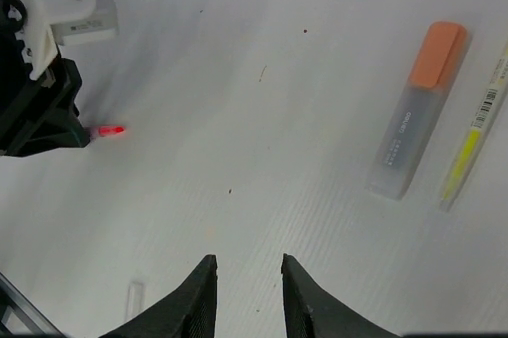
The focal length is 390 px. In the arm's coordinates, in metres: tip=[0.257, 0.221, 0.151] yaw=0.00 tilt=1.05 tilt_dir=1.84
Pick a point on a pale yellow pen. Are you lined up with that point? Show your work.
Pale yellow pen: pixel (503, 74)
Where the gripper would land if it went straight down: (335, 263)
Gap right in the picture ≈ 0.110 m
Gap up in the picture ≈ 0.114 m
Picture right, in the arm's axes = (cos(yaw), sin(yaw)) = (cos(0.00), sin(0.00)) = (1.000, 0.000)
Picture up, in the arm's axes = (-sin(yaw), cos(yaw)) = (0.000, 1.000)
Move = gap right × picture right + gap up × picture up = 0.110 × (1.000, 0.000) + 0.114 × (0.000, 1.000) = (0.110, 0.114) m
Goal = tip + move = (0.257, 0.221) + (0.110, 0.114) = (0.367, 0.335) m
Distance to move = √(0.110² + 0.114²) = 0.158 m
Lined up (within 0.02 m)? 0.158 ≥ 0.02, so no
